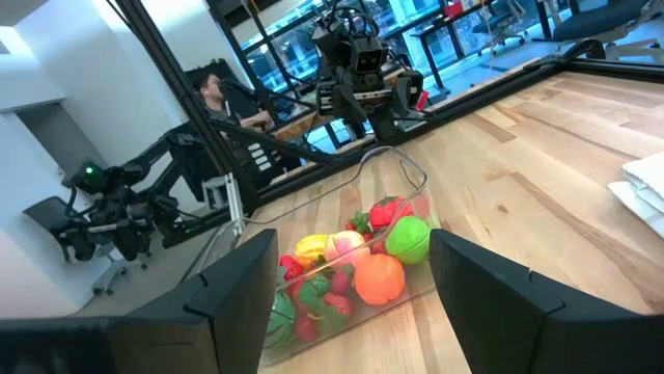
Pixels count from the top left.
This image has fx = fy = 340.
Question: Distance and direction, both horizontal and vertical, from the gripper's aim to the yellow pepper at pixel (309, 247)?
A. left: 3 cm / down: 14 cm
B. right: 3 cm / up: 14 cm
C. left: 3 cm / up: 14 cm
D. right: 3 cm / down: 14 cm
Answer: A

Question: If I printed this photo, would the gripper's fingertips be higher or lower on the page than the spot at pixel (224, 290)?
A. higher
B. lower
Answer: A

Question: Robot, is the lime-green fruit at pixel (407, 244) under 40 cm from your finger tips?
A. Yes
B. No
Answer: A

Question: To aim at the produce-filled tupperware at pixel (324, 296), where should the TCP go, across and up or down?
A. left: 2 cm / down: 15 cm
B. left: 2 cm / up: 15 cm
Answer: A

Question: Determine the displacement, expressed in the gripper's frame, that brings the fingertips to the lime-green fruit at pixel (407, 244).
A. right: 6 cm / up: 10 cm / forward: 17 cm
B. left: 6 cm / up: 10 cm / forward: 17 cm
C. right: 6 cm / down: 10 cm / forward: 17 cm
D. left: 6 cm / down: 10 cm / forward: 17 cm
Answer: C

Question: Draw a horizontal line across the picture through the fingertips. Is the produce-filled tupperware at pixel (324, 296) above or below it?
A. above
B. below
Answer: B

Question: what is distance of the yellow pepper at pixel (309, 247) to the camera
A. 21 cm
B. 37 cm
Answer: B

